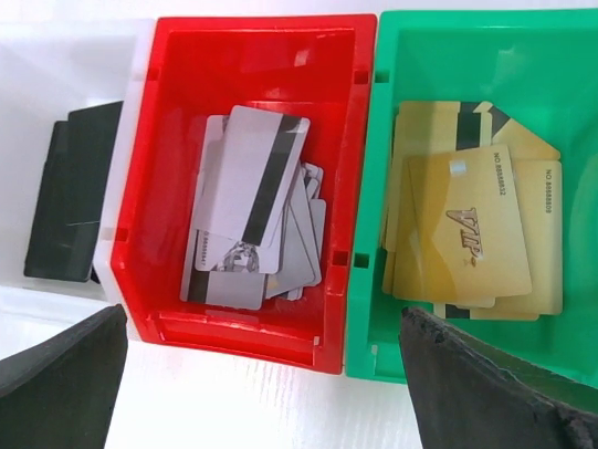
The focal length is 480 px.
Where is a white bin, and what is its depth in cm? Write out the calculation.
Location: (55, 69)
Endpoints: (22, 315), (57, 25)
Span in pixels = √((57 - 22)² + (315 - 25)²) = 292 px
Actual span ≈ 17.9 cm
Depth = focal length × actual span / span in pixels = 480 × 17.9 / 292 = 29.4 cm
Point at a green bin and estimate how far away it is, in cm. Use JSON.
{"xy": [566, 66], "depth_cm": 22.7}
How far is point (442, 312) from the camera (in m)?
0.267
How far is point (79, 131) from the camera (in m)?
0.340
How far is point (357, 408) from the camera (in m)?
0.280
